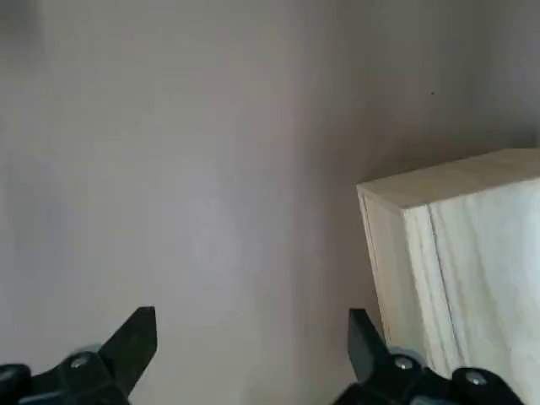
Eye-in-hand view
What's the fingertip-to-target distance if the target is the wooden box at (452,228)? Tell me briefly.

The wooden box is 28.2 centimeters away.

